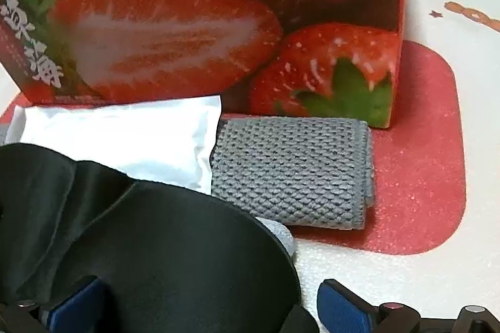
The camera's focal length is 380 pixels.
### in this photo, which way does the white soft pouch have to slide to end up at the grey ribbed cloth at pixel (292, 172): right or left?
right

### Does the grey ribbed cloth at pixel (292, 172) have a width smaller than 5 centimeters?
no

